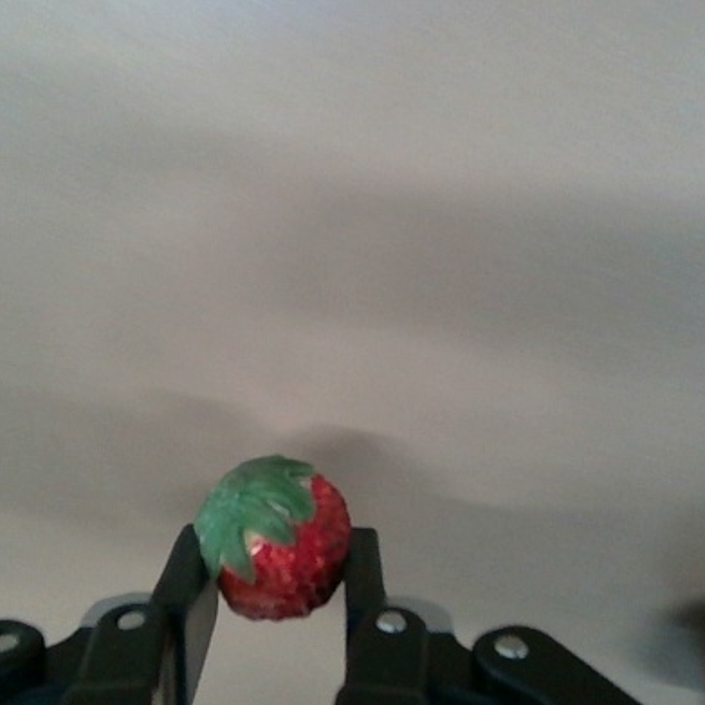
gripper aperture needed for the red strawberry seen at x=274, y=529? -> ~1.2 inches
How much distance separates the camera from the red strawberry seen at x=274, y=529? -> ~5.3 inches
